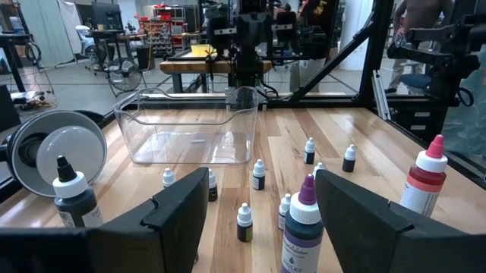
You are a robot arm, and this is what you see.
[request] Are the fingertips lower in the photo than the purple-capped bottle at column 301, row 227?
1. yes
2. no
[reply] 2.
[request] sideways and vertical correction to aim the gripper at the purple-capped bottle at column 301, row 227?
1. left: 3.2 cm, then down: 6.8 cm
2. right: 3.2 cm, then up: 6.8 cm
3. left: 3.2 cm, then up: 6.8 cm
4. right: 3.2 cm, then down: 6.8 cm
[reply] 4.
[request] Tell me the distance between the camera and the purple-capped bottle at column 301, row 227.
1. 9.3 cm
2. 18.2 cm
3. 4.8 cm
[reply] 2.
